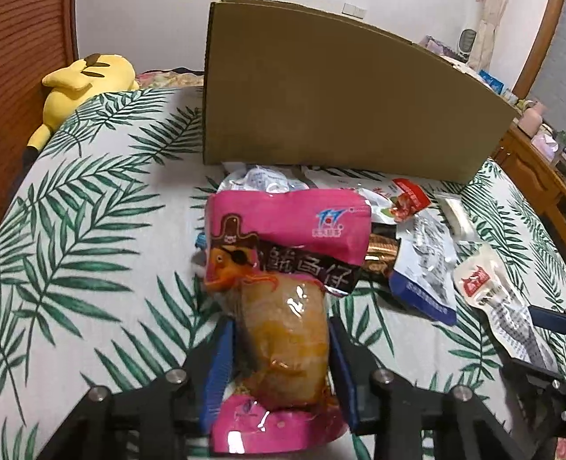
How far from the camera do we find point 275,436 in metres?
0.083

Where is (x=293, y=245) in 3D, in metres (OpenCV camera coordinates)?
(0.004, 0.006, 0.111)

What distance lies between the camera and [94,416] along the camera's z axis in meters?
0.048

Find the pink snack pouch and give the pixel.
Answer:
[283,314]

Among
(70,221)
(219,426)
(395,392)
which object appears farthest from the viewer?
(70,221)

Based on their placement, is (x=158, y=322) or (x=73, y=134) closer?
(x=158, y=322)

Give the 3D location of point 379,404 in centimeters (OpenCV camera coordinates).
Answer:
(2.8, 5.0, 6.3)

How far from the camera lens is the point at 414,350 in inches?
5.31

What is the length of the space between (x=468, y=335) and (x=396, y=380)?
126 millimetres

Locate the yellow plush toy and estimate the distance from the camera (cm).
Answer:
(81, 85), 51.9 cm

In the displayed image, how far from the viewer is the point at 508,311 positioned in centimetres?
15.2

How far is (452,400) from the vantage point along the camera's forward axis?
0.057 metres

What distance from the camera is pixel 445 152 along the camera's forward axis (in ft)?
0.766

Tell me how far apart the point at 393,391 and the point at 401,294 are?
0.297 feet

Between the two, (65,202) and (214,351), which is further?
(65,202)

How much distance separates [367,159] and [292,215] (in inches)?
5.86

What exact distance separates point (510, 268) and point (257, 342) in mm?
270

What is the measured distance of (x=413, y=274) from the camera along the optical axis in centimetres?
15.0

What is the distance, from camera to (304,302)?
0.330 ft
